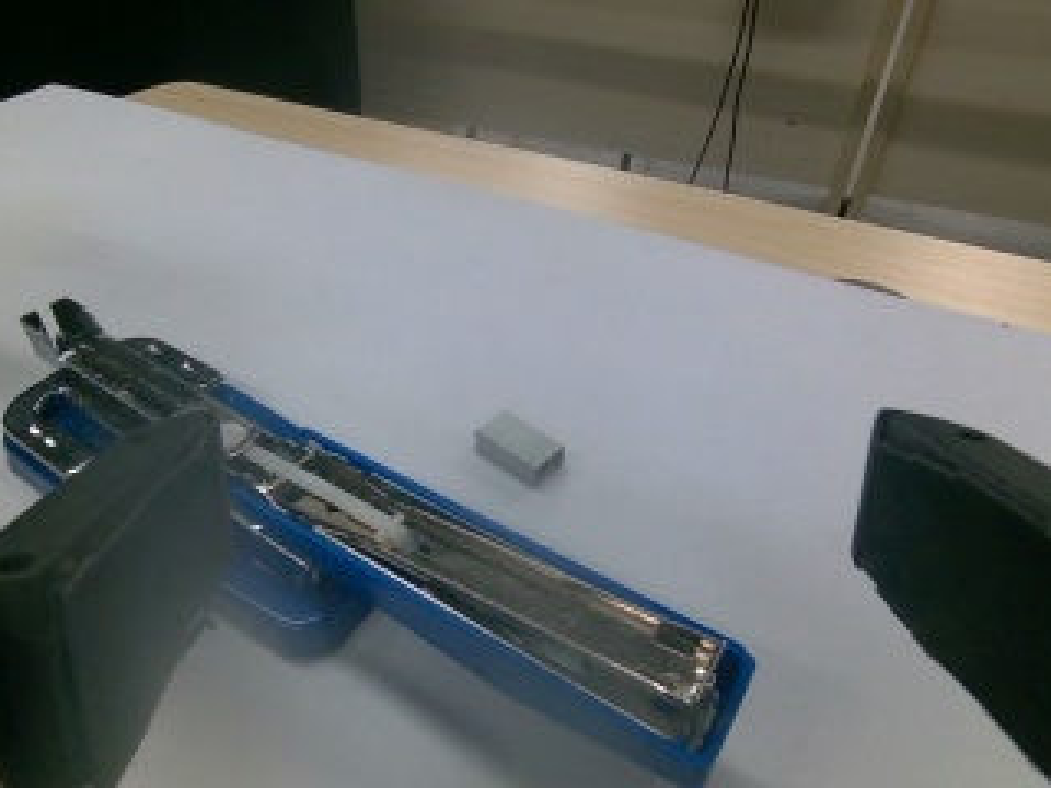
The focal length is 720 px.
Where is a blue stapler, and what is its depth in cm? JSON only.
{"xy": [356, 543], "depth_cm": 15.0}
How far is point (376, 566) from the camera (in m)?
0.145
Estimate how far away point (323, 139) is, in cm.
46.8
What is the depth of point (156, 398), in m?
0.190
